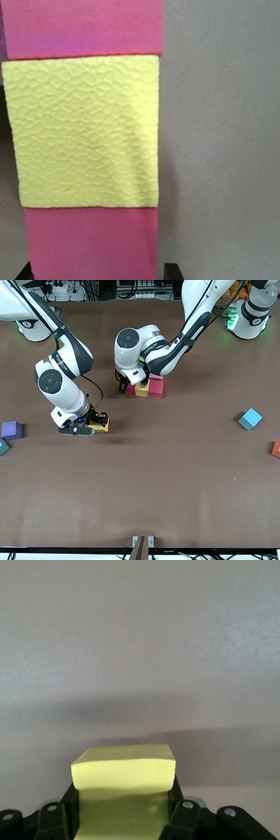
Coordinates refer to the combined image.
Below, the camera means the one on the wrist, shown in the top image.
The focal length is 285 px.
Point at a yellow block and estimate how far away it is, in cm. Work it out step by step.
Pixel: (83, 132)
Opposite edges: (80, 58), (80, 206)
Size in pixels = 206 - 58 = 148 px
Physical size ≈ 5.9 cm
Distance from the camera = focal length * physical size / size in pixels = 285 * 5.9 / 148 = 11.4 cm
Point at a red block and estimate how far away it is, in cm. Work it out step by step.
Pixel: (93, 262)
Opposite edges: (30, 262), (156, 264)
Size in pixels = sqrt((156 - 30)^2 + (264 - 262)^2) = 126 px
Physical size ≈ 6.0 cm
Distance from the camera = focal length * physical size / size in pixels = 285 * 6.0 / 126 = 13.6 cm
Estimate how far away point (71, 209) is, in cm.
12.4
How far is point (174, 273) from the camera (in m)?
0.144
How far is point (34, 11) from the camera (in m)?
0.104
